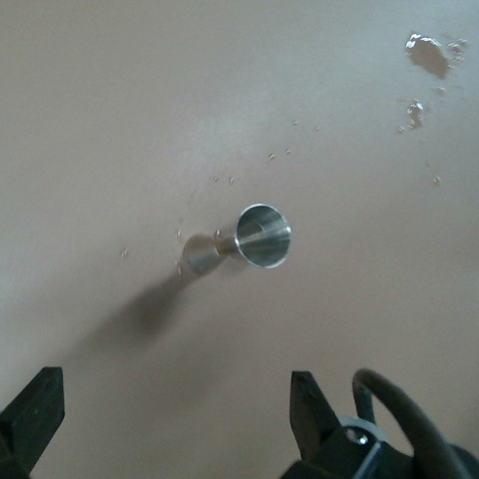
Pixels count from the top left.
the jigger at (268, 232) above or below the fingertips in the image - Above.
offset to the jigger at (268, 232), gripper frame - 6.3 cm right, 5.9 cm up, 14.7 cm forward.
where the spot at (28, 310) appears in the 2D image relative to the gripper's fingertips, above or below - Above.
